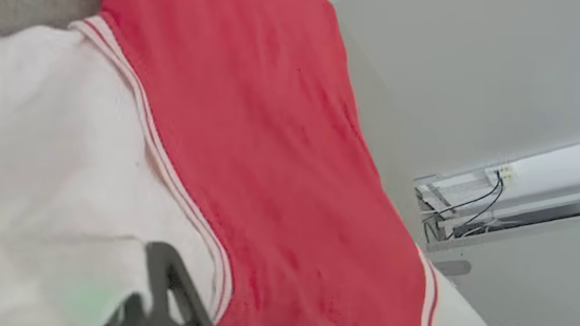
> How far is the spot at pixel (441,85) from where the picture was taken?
The camera is 1221 millimetres from the spot at pixel (441,85).
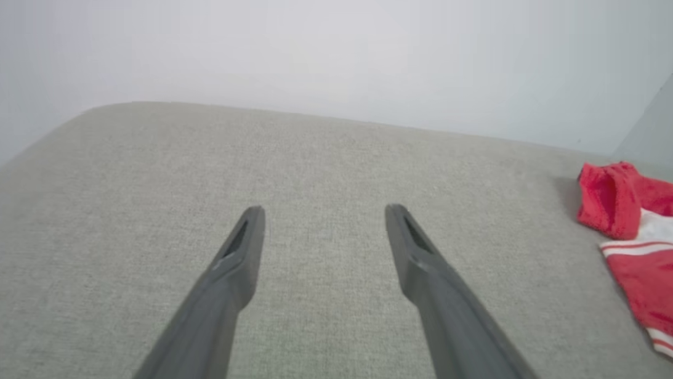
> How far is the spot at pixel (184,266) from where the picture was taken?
The camera is 212 millimetres from the spot at pixel (184,266).
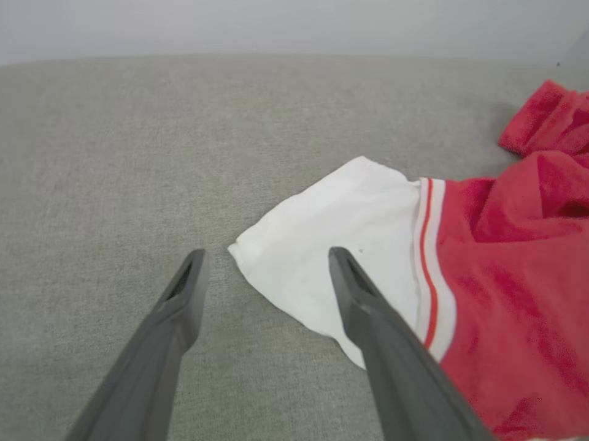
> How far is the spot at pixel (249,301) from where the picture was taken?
The camera is 182 millimetres from the spot at pixel (249,301).
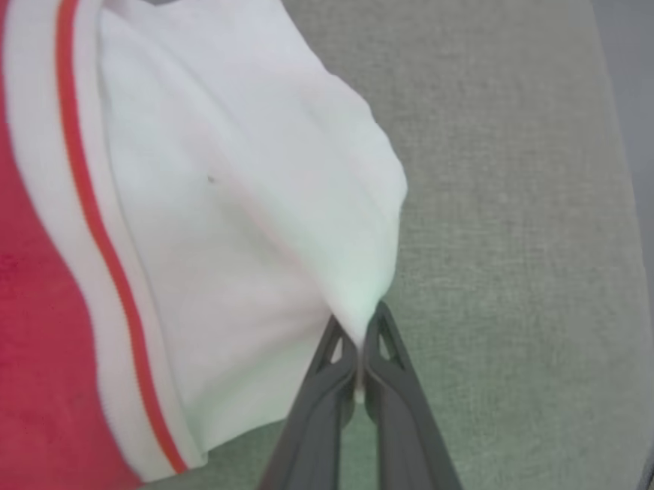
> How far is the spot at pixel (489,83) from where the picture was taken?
The camera is 173 millimetres from the spot at pixel (489,83).
